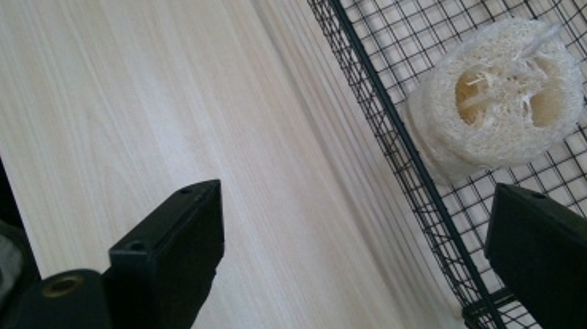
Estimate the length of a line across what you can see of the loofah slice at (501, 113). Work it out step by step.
Physical size ≈ 5.8 cm
Opposite edges: (467, 40), (525, 162)
Size in pixels = √((525 - 467)² + (162 - 40)²) = 135 px
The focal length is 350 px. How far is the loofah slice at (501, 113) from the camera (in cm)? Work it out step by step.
Depth = focal length × physical size / size in pixels = 350 × 5.8 / 135 = 15.0 cm
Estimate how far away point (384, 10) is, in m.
0.239
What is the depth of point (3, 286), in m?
0.315
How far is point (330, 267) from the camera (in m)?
0.220
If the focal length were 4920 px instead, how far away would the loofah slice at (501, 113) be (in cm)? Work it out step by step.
Depth = focal length × physical size / size in pixels = 4920 × 5.8 / 135 = 211.4 cm
